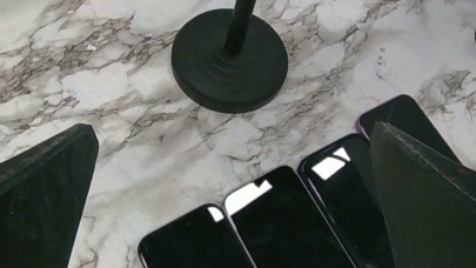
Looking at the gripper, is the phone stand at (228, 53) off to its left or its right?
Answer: I'd say left.
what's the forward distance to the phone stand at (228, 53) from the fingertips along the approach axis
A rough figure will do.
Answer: It's 0.21 m.
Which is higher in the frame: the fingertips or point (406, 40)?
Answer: Point (406, 40) is higher in the frame.
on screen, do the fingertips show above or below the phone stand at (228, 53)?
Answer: In the picture, the fingertips are below the phone stand at (228, 53).
